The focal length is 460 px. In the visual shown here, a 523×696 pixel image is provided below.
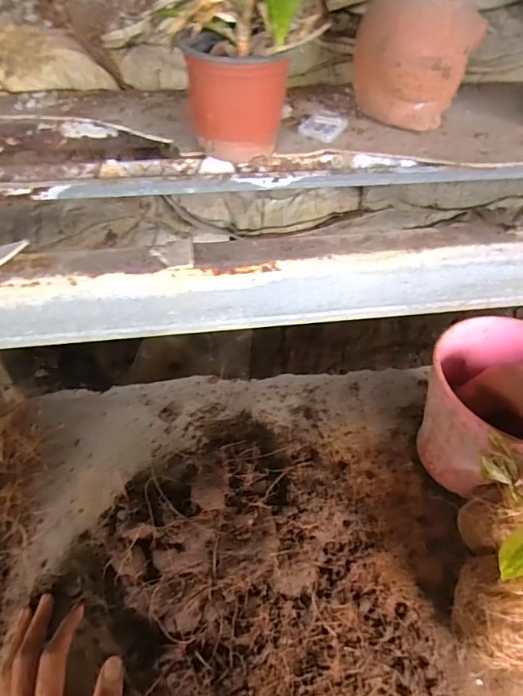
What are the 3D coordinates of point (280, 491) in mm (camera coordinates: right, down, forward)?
(19, 144, 462)

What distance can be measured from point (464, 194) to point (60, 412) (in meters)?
0.742

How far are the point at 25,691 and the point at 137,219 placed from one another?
2.453 ft

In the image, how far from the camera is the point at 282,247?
38.3cm

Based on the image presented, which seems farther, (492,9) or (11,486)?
(492,9)

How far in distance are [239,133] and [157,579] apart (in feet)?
1.401

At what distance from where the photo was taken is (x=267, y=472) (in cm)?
48.0

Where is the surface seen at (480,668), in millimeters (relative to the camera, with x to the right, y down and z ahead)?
(186, 271, 390)

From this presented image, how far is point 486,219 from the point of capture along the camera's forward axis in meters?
0.852

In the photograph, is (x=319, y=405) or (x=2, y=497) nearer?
(x=2, y=497)

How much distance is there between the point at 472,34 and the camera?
0.485m

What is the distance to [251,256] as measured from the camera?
37.5cm

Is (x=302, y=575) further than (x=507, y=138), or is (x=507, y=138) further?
(x=507, y=138)

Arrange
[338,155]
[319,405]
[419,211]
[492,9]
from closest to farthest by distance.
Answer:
1. [338,155]
2. [319,405]
3. [492,9]
4. [419,211]

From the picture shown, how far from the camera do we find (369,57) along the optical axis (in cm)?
51.5

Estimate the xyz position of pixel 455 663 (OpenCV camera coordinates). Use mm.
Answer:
(166, 270, 393)

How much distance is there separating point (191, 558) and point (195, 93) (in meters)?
0.435

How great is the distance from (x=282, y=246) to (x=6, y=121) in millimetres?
406

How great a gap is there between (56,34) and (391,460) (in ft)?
2.249

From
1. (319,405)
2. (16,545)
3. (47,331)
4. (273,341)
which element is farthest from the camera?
(273,341)

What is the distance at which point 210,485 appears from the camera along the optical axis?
43.9 cm

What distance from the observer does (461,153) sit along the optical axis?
0.520m

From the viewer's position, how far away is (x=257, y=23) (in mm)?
448
